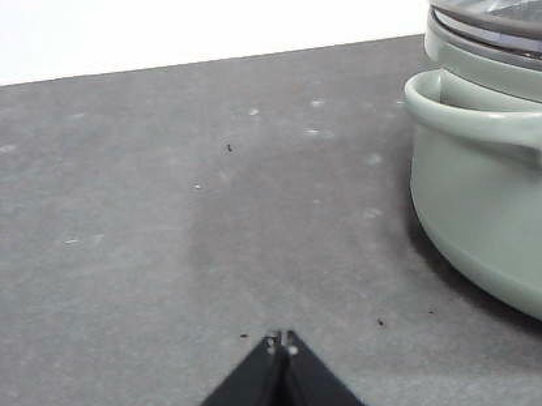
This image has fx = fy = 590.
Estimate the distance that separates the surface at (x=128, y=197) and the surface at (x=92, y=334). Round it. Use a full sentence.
The 3D distance between the surface at (x=128, y=197) and the surface at (x=92, y=334) comes to 16 cm.
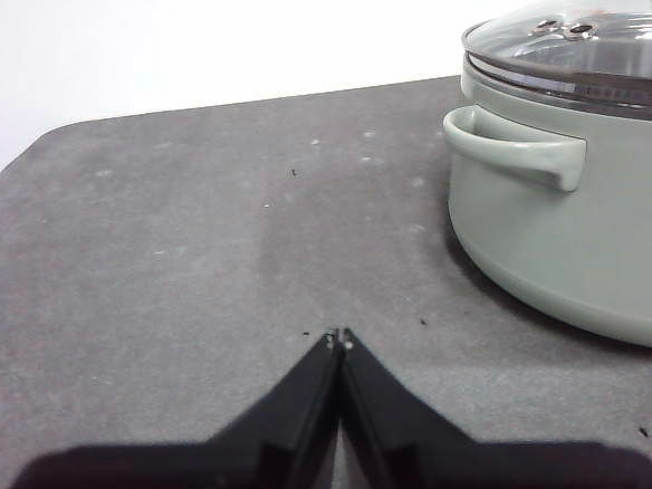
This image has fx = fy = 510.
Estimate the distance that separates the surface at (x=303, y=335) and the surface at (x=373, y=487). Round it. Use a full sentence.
The 3D distance between the surface at (x=303, y=335) and the surface at (x=373, y=487) comes to 23 cm.
